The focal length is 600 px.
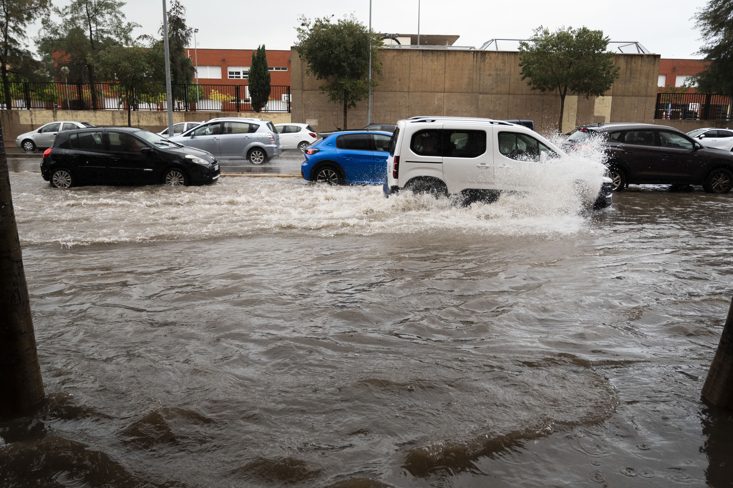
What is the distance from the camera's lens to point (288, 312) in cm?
563

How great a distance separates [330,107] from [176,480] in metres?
33.3

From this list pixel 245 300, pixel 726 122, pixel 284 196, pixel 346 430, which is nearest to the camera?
pixel 346 430

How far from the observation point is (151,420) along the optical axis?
3.68 m

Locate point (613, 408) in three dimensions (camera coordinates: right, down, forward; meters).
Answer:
(1.58, 1.05, 3.76)

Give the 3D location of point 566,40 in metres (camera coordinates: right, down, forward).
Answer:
(10.24, -10.45, 30.39)

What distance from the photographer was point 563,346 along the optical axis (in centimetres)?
475

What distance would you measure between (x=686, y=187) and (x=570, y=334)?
1269 cm

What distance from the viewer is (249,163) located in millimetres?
21644

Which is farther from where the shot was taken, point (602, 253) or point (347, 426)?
point (602, 253)

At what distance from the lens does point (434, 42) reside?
52964mm

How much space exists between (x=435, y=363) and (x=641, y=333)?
6.38 ft

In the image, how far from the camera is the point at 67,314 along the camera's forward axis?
18.5ft

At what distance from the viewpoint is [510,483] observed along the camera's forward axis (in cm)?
304

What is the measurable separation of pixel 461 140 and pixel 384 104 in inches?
984

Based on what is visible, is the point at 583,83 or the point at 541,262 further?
the point at 583,83

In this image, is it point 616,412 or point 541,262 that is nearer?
point 616,412

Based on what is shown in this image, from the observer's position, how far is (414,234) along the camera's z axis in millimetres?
9101

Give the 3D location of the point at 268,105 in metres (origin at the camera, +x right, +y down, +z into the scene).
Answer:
(-6.00, -8.50, 36.86)

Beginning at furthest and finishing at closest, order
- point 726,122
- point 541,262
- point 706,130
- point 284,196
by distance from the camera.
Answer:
point 726,122, point 706,130, point 284,196, point 541,262

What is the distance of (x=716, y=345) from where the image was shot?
4766 mm

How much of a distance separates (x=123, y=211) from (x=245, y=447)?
9060 mm

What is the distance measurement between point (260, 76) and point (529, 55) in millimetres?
22076
